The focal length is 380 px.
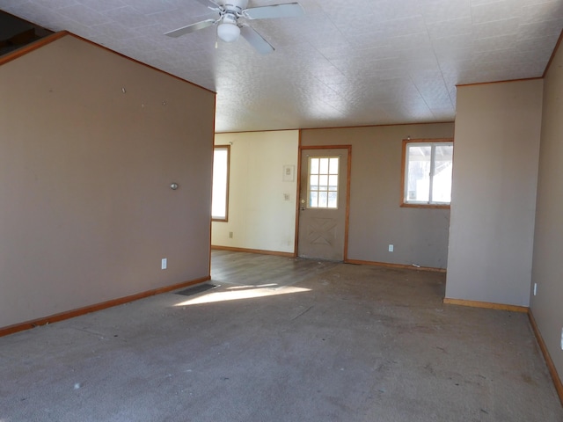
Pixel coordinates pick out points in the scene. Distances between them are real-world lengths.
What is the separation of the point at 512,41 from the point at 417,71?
3.04 feet

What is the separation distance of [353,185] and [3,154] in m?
5.21

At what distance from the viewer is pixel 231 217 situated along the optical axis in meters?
7.87

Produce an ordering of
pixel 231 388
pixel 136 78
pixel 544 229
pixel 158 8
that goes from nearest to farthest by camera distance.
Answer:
pixel 231 388 < pixel 158 8 < pixel 544 229 < pixel 136 78

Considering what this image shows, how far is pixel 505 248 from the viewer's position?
405 centimetres

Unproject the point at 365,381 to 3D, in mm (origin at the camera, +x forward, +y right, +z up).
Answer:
(2379, 520, -1059)

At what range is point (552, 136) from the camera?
3.15m

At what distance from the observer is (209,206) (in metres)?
5.09

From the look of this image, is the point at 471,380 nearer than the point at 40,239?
Yes

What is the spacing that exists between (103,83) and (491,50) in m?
3.46

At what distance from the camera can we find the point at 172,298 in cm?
414

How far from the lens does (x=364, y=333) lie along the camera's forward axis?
3.24 m

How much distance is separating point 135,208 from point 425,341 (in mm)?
3016

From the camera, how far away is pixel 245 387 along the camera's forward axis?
7.42 feet

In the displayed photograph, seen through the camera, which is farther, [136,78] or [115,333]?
[136,78]

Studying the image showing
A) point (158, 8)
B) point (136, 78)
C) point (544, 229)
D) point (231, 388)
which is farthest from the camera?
point (136, 78)

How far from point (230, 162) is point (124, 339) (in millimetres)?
5330

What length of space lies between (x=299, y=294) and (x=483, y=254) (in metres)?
2.06

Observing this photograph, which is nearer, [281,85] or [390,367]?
[390,367]

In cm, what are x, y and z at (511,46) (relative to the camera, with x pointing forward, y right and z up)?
(316, 189, 136)

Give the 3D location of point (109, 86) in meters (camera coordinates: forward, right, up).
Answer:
(3.64, -1.63, 1.18)

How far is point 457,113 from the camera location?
4.20 m

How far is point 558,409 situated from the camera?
213cm
